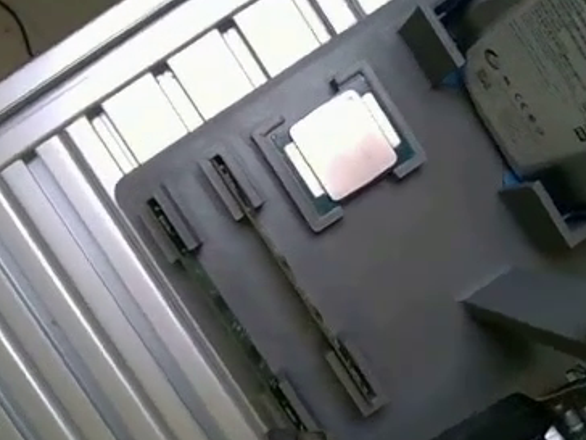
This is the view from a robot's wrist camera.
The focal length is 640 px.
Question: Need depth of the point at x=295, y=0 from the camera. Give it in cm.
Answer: About 33.0 centimeters.

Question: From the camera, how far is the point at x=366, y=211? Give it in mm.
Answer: Maybe 320 millimeters.

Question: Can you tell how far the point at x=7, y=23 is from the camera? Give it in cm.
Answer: 113.4 centimeters from the camera.

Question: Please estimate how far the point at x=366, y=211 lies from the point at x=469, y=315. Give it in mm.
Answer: Roughly 74 millimeters in a straight line.

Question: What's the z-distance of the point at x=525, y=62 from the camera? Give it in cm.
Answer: Close to 26.0 centimeters.

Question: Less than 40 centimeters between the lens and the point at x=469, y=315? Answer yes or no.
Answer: yes

